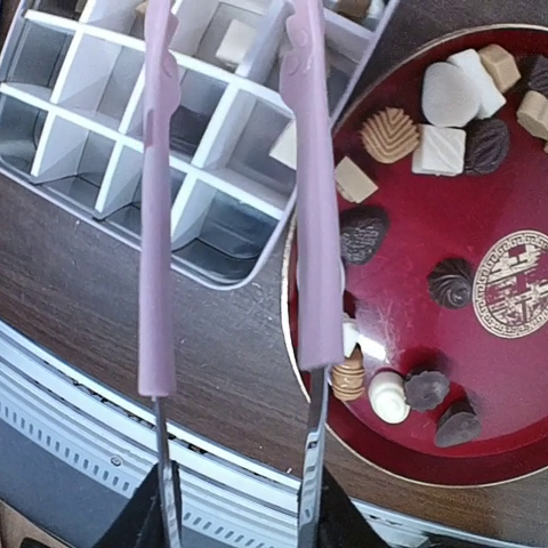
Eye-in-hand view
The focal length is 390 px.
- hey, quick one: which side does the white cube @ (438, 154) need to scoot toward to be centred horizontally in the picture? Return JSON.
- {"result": "left"}
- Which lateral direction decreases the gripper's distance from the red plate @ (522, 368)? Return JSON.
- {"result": "right"}
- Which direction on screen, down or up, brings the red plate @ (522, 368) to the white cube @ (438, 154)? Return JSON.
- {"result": "up"}
